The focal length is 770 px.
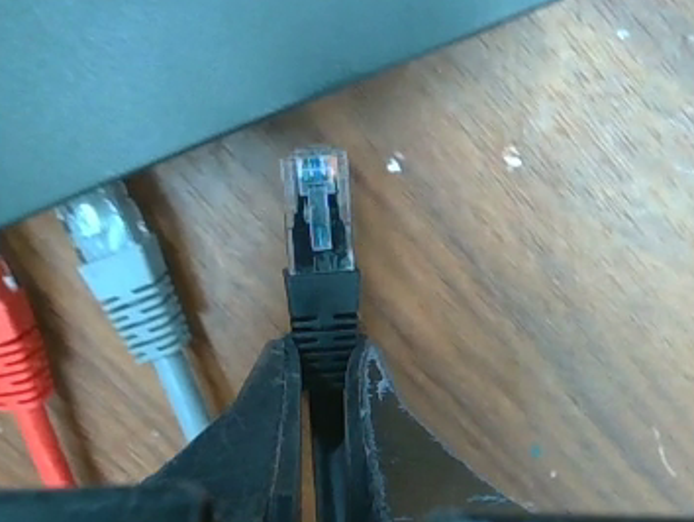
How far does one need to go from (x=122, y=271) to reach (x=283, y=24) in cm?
5.4

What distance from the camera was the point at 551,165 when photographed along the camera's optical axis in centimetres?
14.5

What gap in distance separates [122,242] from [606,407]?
0.327 feet

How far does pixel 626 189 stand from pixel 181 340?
0.291 feet

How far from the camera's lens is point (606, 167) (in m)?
0.144

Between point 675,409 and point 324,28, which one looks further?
point 675,409

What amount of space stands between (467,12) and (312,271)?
4.9cm

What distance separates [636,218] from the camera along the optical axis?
14.6 centimetres

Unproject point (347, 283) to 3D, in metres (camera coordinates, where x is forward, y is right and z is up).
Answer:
(0.134, 0.000, -0.004)

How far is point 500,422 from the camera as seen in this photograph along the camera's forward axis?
0.158 metres

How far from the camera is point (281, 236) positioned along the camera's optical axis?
0.497 feet

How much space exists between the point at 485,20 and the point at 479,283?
5.4 centimetres

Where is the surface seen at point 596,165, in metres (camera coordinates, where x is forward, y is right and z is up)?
(0.144, 0.046, 0.018)

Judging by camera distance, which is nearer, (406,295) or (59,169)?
(59,169)

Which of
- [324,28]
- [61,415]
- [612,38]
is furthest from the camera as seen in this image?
[61,415]

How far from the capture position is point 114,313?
0.474 feet

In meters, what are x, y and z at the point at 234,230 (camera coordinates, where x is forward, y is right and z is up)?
(0.152, -0.022, 0.006)

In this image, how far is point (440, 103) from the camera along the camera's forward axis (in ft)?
0.470

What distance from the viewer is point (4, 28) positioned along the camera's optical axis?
0.395ft

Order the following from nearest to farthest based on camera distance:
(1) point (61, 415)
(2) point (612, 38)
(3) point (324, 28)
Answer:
(3) point (324, 28), (2) point (612, 38), (1) point (61, 415)

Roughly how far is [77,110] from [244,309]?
0.052 m

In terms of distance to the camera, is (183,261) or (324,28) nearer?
(324,28)

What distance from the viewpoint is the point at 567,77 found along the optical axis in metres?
0.141
